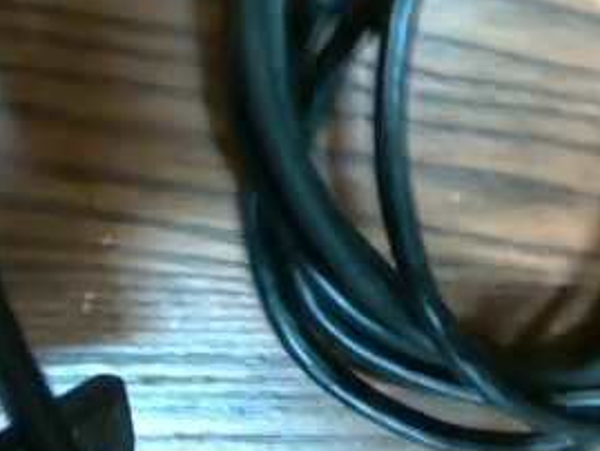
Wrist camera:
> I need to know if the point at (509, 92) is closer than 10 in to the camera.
yes
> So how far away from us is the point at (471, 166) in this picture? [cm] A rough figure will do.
12 cm
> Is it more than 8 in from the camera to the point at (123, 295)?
no
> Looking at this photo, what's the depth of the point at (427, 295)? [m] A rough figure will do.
0.12 m
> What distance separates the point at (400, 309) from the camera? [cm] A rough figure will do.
12 cm
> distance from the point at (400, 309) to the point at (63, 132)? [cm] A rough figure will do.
6 cm
